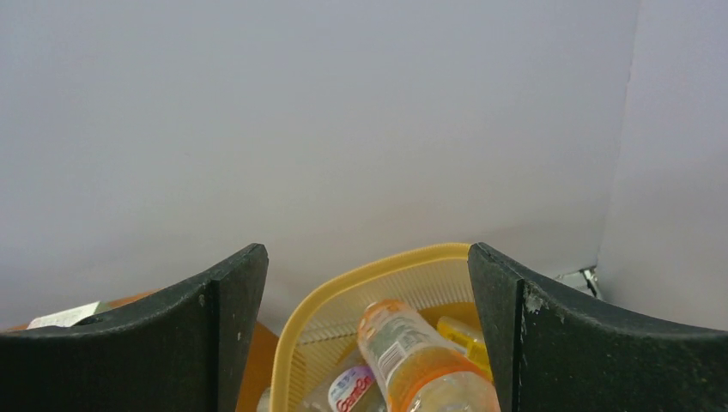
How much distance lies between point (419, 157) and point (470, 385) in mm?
262

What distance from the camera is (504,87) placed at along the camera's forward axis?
1.214ft

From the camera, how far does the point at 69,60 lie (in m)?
0.32

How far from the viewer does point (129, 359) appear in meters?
0.07

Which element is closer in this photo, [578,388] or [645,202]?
[578,388]

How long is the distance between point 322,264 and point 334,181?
0.534 ft

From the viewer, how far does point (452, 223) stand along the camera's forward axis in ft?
1.67

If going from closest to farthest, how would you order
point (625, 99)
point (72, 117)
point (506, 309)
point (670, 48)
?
1. point (506, 309)
2. point (670, 48)
3. point (72, 117)
4. point (625, 99)

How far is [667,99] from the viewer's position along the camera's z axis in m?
0.32

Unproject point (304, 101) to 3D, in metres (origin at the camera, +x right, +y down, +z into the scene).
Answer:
(-0.066, -0.108, 0.366)

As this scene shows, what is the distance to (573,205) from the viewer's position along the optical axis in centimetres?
50.0

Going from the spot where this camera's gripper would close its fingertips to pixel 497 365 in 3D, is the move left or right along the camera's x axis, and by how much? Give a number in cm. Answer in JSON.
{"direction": "right", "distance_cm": 4.2}

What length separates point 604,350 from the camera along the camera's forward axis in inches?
2.50

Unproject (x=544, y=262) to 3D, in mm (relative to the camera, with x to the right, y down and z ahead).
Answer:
(280, 83, 595)

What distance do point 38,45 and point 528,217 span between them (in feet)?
1.84

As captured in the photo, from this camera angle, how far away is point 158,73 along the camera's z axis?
33.7 centimetres

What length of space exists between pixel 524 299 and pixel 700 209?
13.35 inches

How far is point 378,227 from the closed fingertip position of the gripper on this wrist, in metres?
0.35

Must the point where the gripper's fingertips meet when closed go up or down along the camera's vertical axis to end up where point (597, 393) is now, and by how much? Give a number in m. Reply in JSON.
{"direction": "down", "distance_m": 0.017}

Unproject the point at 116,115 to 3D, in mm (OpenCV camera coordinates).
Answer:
(-251, -94, 360)

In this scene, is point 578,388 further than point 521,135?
No

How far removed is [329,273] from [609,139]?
41.0 centimetres

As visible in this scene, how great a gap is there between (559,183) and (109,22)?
0.50 metres

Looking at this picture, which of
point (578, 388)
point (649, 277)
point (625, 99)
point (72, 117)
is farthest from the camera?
point (649, 277)

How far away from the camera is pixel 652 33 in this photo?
32.2 cm

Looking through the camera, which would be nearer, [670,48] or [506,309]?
[506,309]

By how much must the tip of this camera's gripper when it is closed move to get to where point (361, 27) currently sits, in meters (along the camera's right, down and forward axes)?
(-0.006, -0.176, 0.174)
